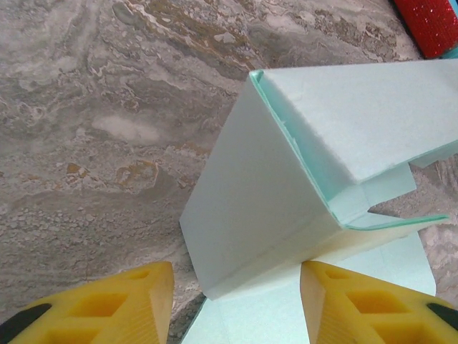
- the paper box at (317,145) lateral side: right
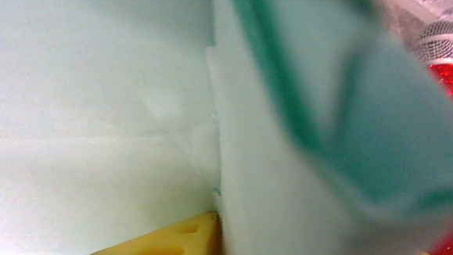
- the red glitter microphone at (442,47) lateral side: right
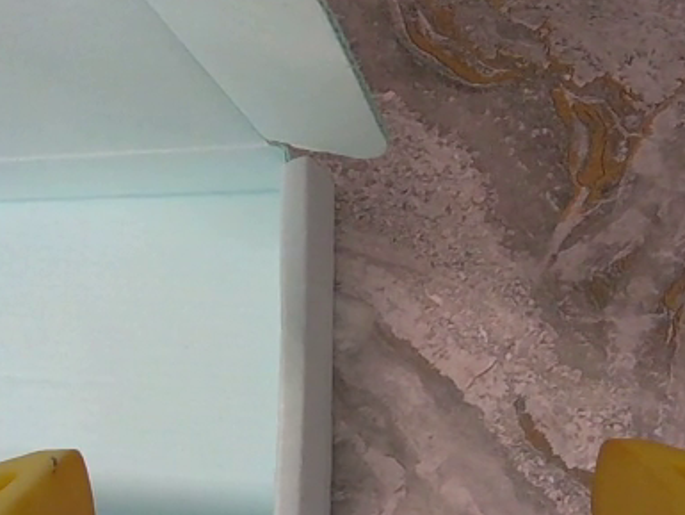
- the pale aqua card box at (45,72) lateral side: left
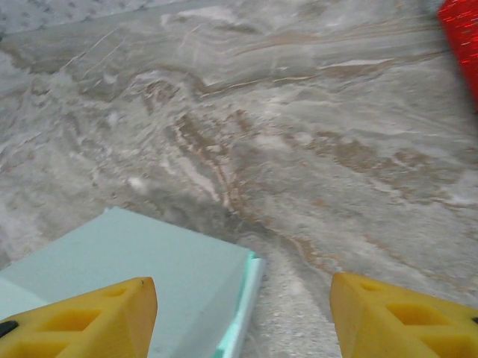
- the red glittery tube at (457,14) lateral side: right
